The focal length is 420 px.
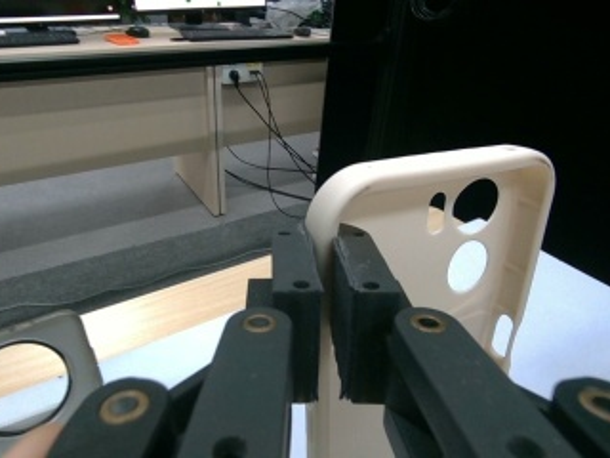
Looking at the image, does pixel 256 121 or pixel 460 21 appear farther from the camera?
pixel 256 121

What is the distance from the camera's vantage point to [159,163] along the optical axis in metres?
2.395

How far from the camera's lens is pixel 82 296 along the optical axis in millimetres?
1412

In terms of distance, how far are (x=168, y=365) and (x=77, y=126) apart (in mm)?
1334

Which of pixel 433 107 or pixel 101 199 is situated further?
pixel 101 199

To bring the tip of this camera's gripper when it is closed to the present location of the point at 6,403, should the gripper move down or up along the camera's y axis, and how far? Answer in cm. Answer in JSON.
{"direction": "down", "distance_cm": 13.9}

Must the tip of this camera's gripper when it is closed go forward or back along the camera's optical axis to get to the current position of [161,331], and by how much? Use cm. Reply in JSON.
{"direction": "forward", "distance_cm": 32.7}

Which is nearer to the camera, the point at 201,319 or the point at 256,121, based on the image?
the point at 201,319

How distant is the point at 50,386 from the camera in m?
0.350

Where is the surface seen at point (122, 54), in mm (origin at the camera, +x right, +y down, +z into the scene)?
(-462, -442, 1020)

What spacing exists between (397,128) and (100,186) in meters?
1.570

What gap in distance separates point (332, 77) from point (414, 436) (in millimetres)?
1484

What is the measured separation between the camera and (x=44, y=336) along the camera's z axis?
0.743 feet

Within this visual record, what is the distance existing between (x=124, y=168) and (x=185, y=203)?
22.62 inches

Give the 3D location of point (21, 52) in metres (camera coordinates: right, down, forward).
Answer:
(-0.862, -0.537, 1.206)

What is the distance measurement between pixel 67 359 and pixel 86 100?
141.4cm

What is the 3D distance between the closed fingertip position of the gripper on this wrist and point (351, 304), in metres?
0.037

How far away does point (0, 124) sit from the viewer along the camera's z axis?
129.3 cm

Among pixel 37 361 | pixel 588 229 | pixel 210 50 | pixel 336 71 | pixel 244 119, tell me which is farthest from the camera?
pixel 244 119

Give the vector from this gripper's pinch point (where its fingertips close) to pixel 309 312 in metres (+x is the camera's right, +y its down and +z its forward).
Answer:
(-0.003, 0.008, -0.035)

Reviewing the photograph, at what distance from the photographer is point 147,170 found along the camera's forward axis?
90.88 inches

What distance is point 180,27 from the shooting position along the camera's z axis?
5.604 feet

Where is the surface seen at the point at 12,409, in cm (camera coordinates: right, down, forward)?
(-24.3, 15.0, 32.8)

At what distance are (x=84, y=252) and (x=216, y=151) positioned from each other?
678 mm

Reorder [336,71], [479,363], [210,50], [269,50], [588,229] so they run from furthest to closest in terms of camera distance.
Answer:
[336,71]
[269,50]
[210,50]
[588,229]
[479,363]

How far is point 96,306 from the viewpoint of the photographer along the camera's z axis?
54.14 inches

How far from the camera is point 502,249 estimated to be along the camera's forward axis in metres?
0.199
